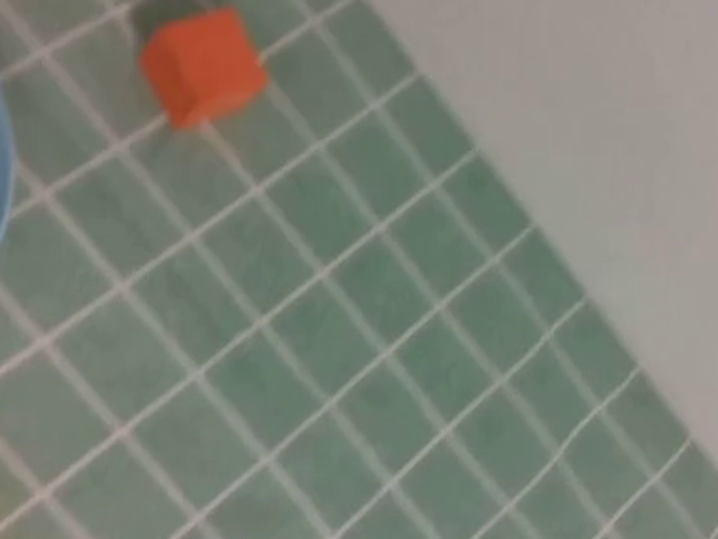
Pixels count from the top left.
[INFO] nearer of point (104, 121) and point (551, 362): point (104, 121)
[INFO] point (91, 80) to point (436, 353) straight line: 208 mm
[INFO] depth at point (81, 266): 490 mm
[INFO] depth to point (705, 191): 526 mm
